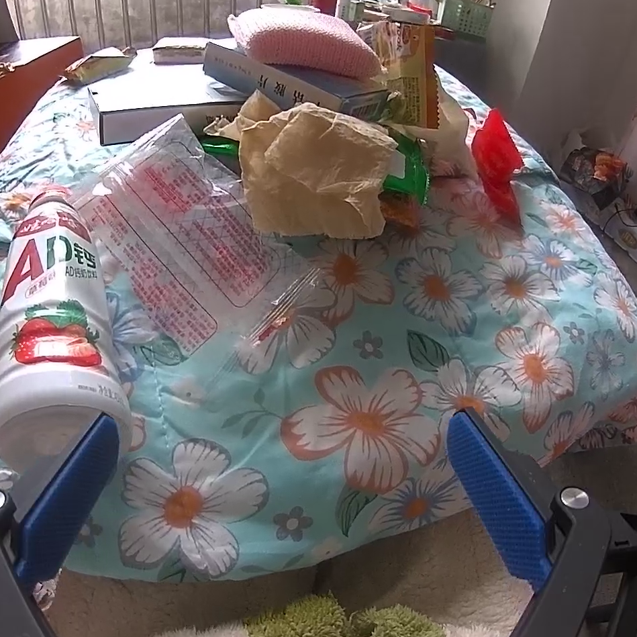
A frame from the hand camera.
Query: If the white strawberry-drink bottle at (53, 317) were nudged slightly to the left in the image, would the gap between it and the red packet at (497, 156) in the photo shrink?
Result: no
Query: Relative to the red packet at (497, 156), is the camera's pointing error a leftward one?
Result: yes
